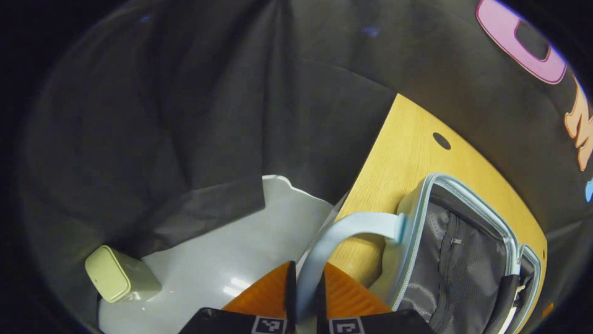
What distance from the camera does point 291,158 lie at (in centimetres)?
83.7

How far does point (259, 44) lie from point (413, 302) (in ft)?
1.91

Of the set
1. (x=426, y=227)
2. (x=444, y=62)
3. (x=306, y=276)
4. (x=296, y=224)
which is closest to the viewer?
(x=306, y=276)

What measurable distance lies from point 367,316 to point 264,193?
2.904 ft

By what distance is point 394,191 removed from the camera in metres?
0.22

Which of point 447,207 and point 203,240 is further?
point 203,240

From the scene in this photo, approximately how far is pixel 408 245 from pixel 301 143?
2.144 ft

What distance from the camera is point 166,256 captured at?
1.879 ft

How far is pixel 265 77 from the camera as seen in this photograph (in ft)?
1.62

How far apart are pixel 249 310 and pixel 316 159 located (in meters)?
0.73

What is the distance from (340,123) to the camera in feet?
1.99

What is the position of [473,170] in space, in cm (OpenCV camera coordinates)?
(40.7, -0.5, 32.5)

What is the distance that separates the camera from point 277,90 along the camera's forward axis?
55.9cm

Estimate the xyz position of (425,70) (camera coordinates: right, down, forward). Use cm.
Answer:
(30.5, -28.1, 35.5)

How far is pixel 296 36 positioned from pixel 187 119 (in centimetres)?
36.0

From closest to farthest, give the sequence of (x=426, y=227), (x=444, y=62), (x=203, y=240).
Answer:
(x=426, y=227) → (x=444, y=62) → (x=203, y=240)

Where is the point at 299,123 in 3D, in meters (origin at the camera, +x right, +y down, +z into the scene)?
(0.010, -0.169, 0.666)

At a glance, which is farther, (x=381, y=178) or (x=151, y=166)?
(x=151, y=166)

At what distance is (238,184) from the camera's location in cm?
72.0

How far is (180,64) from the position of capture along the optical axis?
307mm

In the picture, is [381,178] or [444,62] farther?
[444,62]

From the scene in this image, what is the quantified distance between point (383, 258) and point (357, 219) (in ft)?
0.19

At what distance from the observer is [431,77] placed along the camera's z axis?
1.178 ft
